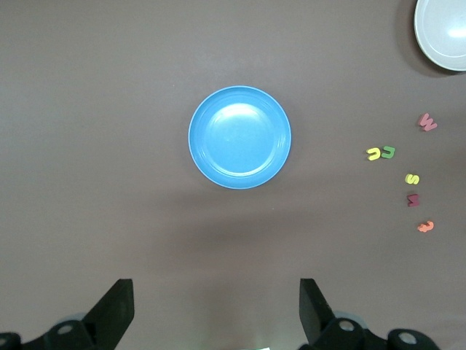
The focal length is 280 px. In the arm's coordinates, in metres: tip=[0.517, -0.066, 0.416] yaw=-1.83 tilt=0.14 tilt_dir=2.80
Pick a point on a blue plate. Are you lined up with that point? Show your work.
Blue plate: at (239, 138)
Going straight down, the gripper lands at: (232, 163)
Gap right in the image ≈ 0.014 m
Gap up in the image ≈ 0.049 m
Image right, in the arm's axes = (cos(yaw), sin(yaw)) = (cos(-1.83), sin(-1.83)) = (-0.256, -0.967)
Image up, in the arm's axes = (-sin(yaw), cos(yaw)) = (0.967, -0.256)
Move = gap right * image right + gap up * image up = 0.014 * (-0.256, -0.967) + 0.049 * (0.967, -0.256) = (0.044, -0.026) m
Target = tip + move = (0.517, -0.066) + (0.044, -0.026) = (0.561, -0.092) m
Length of the move = sqrt(0.044^2 + (-0.026)^2) = 0.051 m
Lined up (within 0.02 m)? 0.051 >= 0.02, so no
